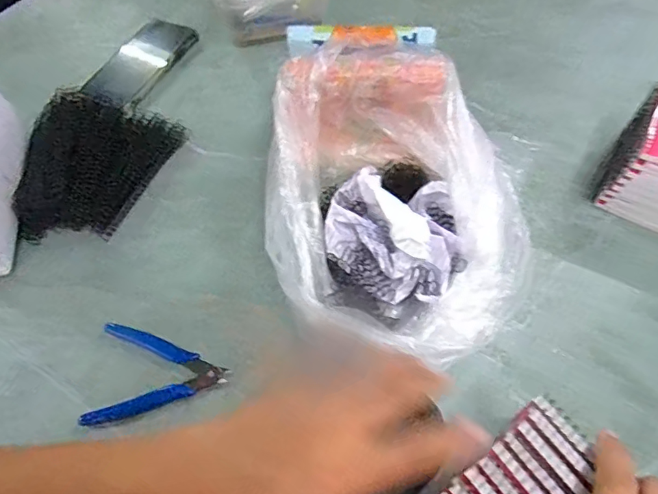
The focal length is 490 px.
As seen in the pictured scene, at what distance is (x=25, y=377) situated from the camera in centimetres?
44.3

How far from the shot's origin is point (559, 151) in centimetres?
56.0

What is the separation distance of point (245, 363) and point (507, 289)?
0.228 meters

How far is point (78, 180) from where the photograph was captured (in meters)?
0.513

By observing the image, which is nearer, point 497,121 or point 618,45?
point 497,121

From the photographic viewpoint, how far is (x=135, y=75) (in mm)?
635

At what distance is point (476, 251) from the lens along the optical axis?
0.405 metres

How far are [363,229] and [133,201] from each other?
0.261 metres

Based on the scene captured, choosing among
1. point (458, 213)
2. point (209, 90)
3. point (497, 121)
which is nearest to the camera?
point (458, 213)

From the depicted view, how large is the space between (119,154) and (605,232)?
20.47 inches

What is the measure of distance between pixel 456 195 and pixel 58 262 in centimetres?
39.6

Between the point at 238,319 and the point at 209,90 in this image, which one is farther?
the point at 209,90

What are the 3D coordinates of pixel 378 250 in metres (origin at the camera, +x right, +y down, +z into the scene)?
(0.044, 0.003, 0.440)

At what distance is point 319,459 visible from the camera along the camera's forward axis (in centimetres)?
25.3

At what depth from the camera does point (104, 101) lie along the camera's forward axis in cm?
58.0

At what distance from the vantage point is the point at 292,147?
44.9 centimetres

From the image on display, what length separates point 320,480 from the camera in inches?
9.89

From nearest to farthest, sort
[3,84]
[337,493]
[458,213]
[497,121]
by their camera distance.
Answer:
[337,493] < [458,213] < [497,121] < [3,84]

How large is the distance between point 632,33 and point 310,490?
29.13 inches

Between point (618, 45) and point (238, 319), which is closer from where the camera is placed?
point (238, 319)

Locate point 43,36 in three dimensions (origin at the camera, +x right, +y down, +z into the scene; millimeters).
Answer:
(-442, -326, 760)

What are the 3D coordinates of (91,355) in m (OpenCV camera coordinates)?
(-0.216, 0.098, 0.446)

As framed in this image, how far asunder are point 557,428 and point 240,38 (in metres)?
0.619
